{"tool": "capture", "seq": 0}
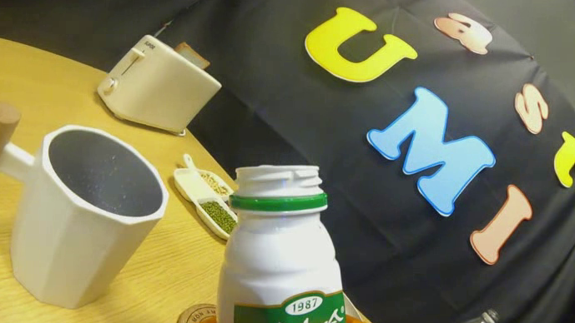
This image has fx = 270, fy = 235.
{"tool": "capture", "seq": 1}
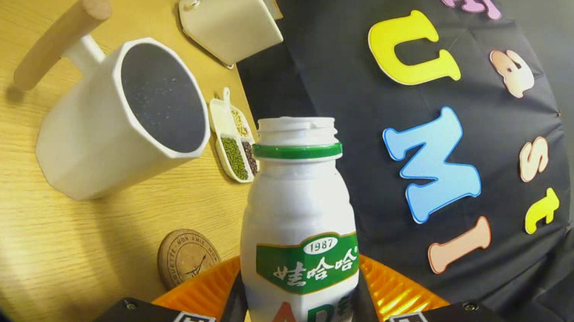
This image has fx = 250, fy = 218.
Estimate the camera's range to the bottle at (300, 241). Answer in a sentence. The depth of the bottle at (300, 241) is 88 mm.
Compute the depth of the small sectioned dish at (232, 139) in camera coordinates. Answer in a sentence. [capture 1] From the lens, the small sectioned dish at (232, 139) is about 351 mm away.
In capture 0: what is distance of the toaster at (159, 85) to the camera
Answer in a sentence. The distance between the lens and the toaster at (159, 85) is 391 mm.
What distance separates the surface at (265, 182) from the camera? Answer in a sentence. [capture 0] The distance from the camera to the surface at (265, 182) is 93 mm.
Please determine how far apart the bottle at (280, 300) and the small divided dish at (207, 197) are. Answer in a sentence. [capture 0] A string stretched from the bottle at (280, 300) to the small divided dish at (207, 197) would measure 286 mm.
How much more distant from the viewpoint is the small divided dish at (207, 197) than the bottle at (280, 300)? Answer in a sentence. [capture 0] Relative to the camera, the small divided dish at (207, 197) is deeper than the bottle at (280, 300) by 267 mm.
